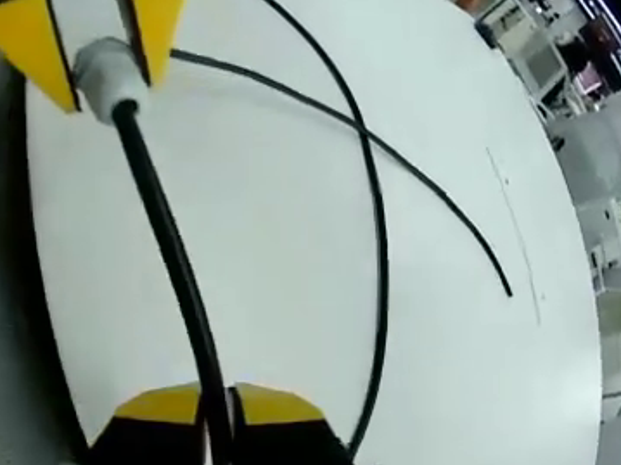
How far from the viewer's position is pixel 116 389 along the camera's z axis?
151 mm

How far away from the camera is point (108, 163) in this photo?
0.18m

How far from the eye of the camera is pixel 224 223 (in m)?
0.21

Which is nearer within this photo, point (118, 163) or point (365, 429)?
point (118, 163)

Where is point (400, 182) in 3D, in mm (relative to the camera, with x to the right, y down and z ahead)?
(85, -46, 334)

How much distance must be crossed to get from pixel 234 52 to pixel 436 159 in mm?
246

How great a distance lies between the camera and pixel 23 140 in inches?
6.16

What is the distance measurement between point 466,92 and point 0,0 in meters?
0.61

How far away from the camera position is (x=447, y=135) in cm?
43.0

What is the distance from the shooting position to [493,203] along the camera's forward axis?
1.504 feet

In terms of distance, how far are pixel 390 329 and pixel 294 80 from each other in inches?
8.55

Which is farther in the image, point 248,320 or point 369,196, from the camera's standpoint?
point 369,196

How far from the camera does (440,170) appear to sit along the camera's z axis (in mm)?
388

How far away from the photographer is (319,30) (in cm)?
34.6

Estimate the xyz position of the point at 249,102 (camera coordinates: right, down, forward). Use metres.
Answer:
(-0.042, -0.096, 0.257)

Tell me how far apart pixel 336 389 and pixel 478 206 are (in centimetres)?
30.4

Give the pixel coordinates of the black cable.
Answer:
[175, 241]

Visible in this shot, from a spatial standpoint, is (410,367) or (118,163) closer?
(118,163)
